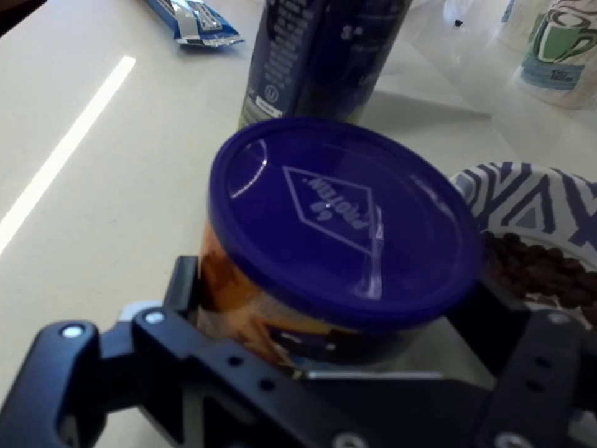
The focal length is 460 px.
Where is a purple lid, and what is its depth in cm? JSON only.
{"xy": [343, 221], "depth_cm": 13.0}
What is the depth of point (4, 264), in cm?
17.9
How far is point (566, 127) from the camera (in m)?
0.352
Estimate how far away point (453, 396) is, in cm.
9.0
